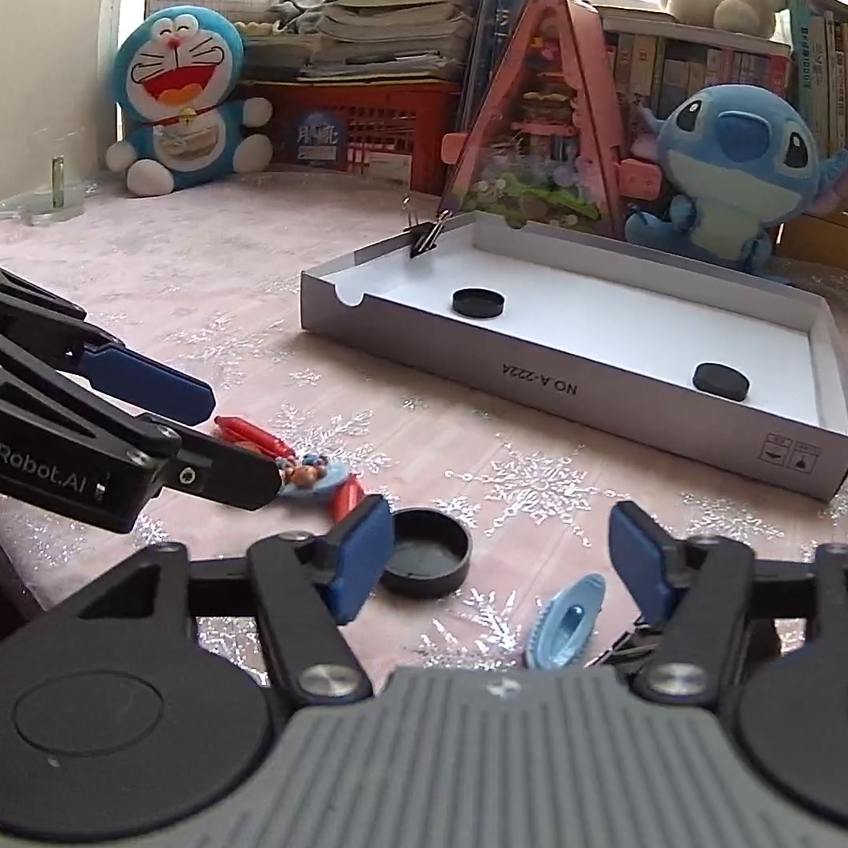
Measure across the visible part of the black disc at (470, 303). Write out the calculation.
Actual size: about 3.3 cm
Edge pixels: (452, 303), (504, 303)
Apparent size = 504 - 452 = 52 px
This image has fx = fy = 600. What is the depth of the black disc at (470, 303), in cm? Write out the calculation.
Depth = focal length * actual size / apparent size = 600 * 3.3 / 52 = 38.1 cm
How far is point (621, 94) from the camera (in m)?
0.605
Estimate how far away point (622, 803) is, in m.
0.040
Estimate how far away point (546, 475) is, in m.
0.246
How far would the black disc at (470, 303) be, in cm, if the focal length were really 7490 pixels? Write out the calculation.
Depth = focal length * actual size / apparent size = 7490 * 3.3 / 52 = 475.3 cm
